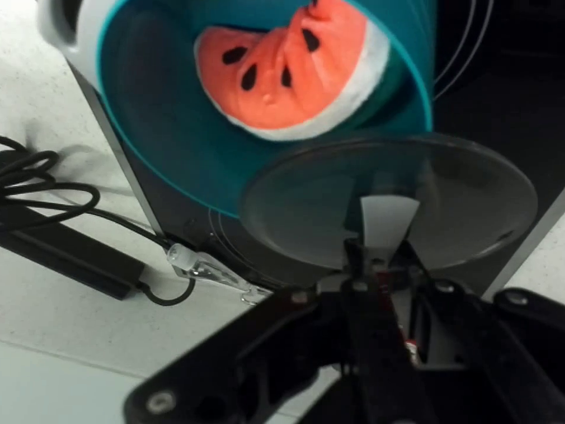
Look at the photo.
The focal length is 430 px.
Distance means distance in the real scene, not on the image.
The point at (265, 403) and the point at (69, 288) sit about 0.503 m from each other.
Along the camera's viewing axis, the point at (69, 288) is 0.536 m out.
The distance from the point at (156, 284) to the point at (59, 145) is 0.224 m.
